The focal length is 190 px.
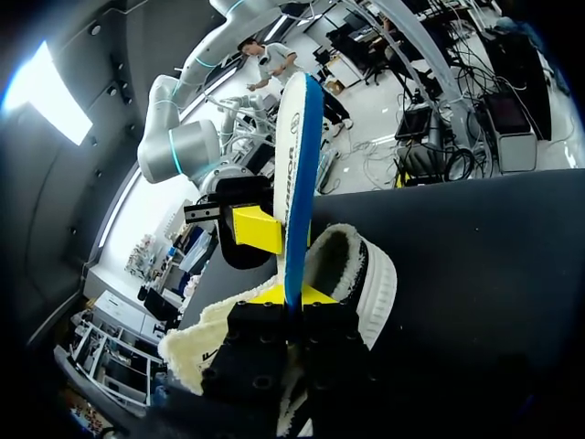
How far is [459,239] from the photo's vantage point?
102 millimetres

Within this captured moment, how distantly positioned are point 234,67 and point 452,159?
5947 mm

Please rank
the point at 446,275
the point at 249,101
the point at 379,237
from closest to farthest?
the point at 446,275 → the point at 379,237 → the point at 249,101

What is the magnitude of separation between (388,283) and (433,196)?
0.092m

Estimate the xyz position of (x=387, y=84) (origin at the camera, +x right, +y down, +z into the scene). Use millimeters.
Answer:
(1372, -1938, 2136)

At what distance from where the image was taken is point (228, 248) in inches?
8.47

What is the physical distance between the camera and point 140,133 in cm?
306.1

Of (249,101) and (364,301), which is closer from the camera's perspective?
(364,301)

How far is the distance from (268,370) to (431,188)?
0.590 feet

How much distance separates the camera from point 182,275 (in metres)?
3.582

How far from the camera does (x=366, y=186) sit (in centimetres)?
140.5

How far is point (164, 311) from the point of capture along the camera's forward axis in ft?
7.676

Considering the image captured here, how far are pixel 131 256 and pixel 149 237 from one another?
2.430 feet

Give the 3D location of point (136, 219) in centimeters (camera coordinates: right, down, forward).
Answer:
(-368.1, 10.6, 340.5)

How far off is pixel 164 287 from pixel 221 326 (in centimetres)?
458.7

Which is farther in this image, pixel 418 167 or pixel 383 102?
pixel 383 102

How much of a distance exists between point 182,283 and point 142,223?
170.3 cm

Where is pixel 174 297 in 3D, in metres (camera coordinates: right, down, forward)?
(-2.257, 1.544, 2.877)

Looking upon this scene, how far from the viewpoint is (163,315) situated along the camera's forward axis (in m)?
2.317

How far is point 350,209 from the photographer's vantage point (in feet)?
0.709

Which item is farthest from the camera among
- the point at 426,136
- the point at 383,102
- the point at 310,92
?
the point at 383,102

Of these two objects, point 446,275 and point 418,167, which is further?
point 418,167

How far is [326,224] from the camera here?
0.774 feet
